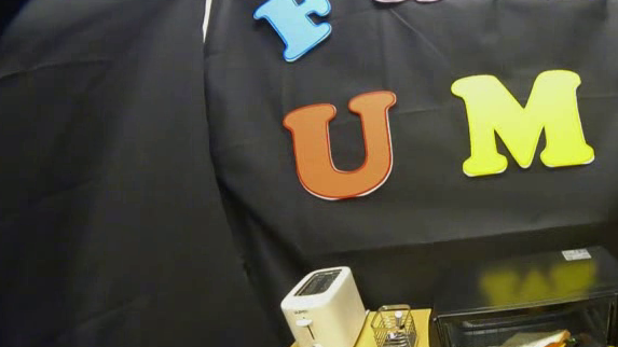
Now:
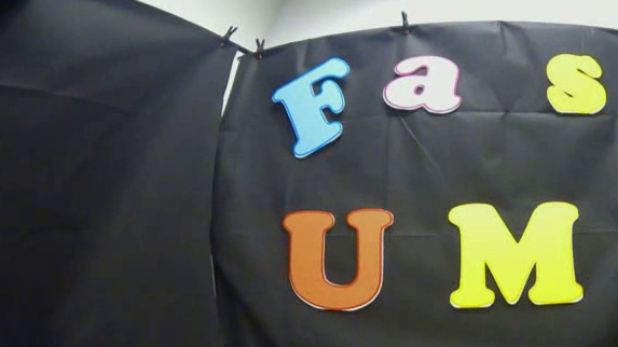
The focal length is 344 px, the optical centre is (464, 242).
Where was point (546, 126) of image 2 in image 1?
[538, 6]
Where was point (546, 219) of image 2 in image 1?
[549, 85]
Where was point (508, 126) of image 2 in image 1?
[501, 7]
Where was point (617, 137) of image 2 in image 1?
[610, 16]
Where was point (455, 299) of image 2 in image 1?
[468, 167]
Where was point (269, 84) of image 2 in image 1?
[248, 6]
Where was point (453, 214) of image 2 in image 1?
[456, 87]
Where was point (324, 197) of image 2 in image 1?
[322, 91]
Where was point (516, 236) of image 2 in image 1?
[521, 102]
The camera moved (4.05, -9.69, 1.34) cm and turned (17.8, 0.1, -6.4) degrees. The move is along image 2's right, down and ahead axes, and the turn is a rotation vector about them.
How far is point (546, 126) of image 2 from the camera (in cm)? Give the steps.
Same point in image 1: (538, 6)
Lens distortion: too large to triangulate
Estimated depth ≈ 90.2 cm
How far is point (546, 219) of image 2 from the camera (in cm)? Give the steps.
Same point in image 1: (549, 85)
Lens distortion: too large to triangulate
Estimated depth ≈ 87.9 cm
